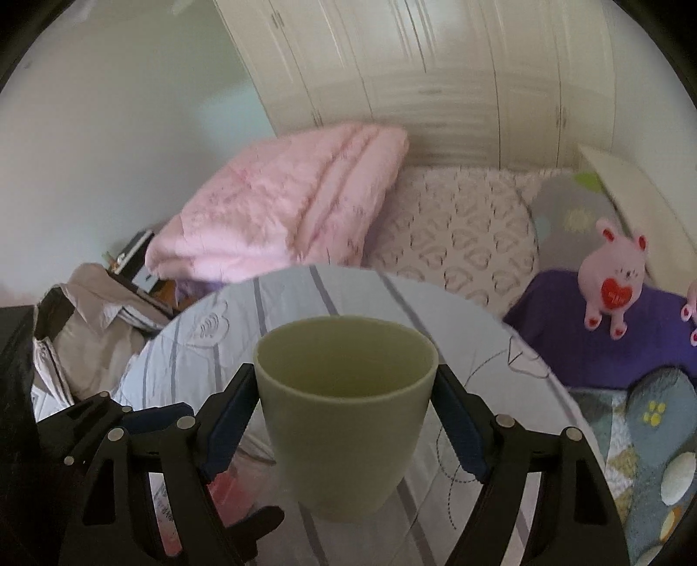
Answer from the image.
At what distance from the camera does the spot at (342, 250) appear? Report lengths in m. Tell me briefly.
Maybe 0.735 meters.
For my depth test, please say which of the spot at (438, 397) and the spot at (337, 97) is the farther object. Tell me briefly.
The spot at (337, 97) is more distant.
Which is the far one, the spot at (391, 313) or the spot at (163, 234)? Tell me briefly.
The spot at (163, 234) sits farther back.
